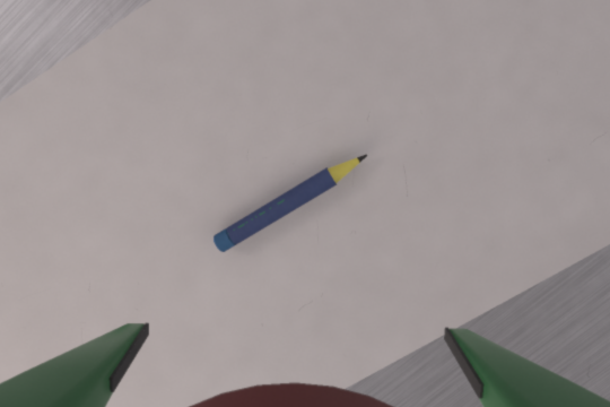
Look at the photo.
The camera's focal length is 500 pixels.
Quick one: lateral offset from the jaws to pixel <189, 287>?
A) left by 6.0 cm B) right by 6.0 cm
A

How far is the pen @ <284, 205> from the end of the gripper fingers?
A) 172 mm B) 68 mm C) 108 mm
C

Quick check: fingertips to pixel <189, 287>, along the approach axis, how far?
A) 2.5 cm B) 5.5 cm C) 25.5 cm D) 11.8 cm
D

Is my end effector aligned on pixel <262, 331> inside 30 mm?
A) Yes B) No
B

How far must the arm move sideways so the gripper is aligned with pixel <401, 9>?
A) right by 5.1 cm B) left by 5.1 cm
A

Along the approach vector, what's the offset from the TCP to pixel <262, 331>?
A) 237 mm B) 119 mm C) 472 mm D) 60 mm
B

